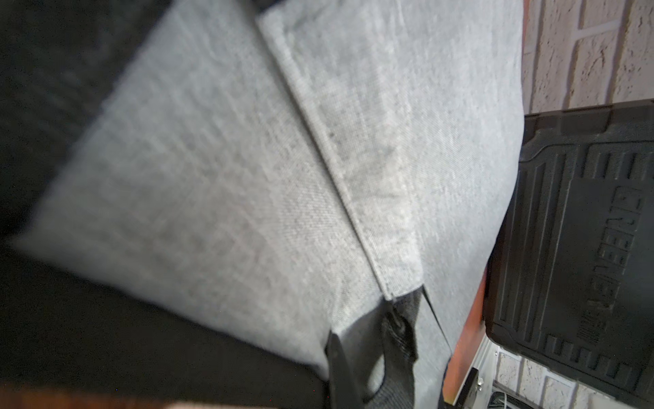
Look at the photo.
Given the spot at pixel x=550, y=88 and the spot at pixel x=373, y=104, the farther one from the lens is the spot at pixel x=550, y=88.
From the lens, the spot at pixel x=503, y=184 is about 9.9 inches away.
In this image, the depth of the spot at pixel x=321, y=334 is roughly 3.7 inches.
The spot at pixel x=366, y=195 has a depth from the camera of 3.6 inches.
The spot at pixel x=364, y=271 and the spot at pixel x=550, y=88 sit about 20.7 inches from each other.
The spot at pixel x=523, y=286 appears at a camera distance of 13.7 inches.
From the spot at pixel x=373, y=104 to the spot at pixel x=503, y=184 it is 9.8 inches.
